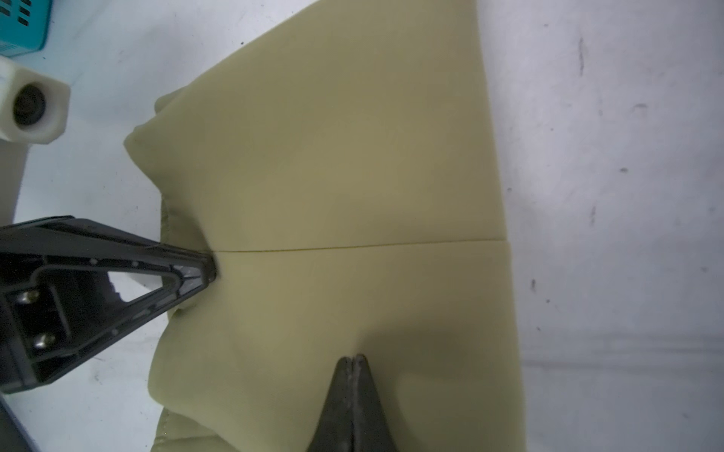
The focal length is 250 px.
Operator: Find the distance between the surface at (585, 20) and the camera.
Robot: 99 millimeters.
Operator: Check which of the surface at (179, 140) and the surface at (191, 40) is farther from the camera.
Robot: The surface at (191, 40).
Operator: Give me the direct distance from the surface at (315, 234) to the surface at (340, 246).
Robot: 13 millimeters.
Operator: Determine the distance from the surface at (55, 354) to the surface at (191, 40).
Robot: 204 millimeters.
Operator: From the camera, how far is the surface at (303, 34)?
Robot: 116 millimeters.
